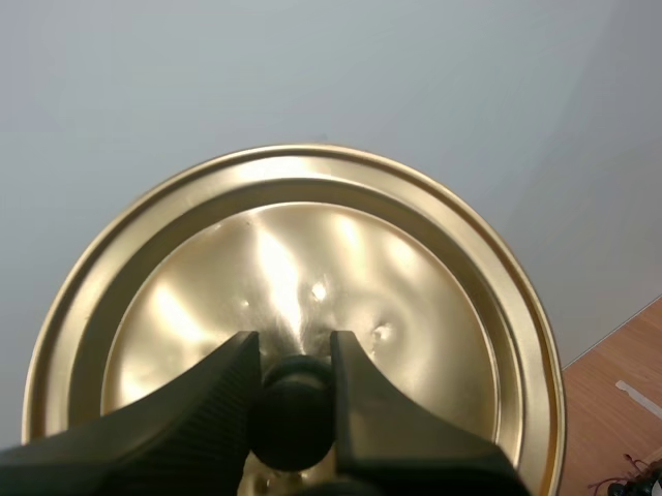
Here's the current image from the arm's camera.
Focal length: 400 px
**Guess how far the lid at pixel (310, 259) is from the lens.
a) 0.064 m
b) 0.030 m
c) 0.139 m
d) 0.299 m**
c

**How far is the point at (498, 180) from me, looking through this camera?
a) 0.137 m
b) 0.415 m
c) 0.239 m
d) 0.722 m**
b

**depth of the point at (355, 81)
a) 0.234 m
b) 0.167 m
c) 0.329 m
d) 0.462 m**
c

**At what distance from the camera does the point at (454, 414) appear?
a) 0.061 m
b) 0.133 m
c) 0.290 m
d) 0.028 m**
b

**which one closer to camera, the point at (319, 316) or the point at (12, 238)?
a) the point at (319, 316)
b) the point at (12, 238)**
a

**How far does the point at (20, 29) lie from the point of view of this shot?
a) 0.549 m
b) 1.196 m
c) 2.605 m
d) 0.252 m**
d

